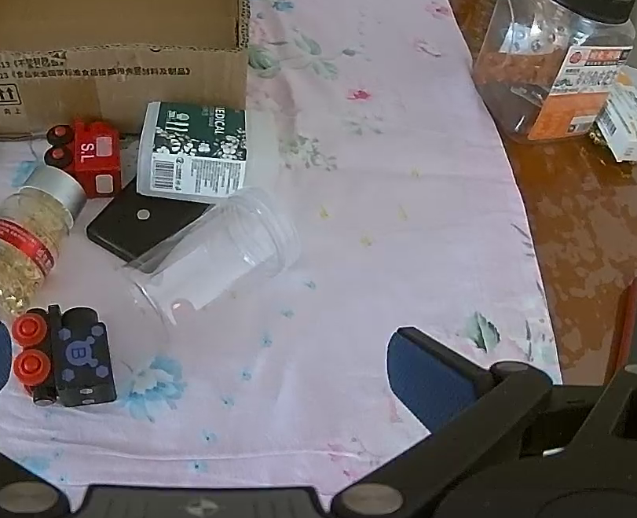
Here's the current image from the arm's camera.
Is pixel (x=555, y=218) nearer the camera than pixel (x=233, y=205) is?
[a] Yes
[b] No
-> [b] No
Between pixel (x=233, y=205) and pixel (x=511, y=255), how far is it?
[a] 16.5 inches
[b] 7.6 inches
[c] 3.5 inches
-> [b] 7.6 inches
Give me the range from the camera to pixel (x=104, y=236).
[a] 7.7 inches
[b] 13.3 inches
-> [b] 13.3 inches
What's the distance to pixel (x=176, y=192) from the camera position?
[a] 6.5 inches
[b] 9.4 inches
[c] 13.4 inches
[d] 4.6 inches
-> [c] 13.4 inches
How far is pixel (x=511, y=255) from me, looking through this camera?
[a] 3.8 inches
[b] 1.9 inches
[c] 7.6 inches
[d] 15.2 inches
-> [d] 15.2 inches
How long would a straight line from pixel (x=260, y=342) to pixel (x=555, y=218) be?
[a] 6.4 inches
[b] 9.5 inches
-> [b] 9.5 inches
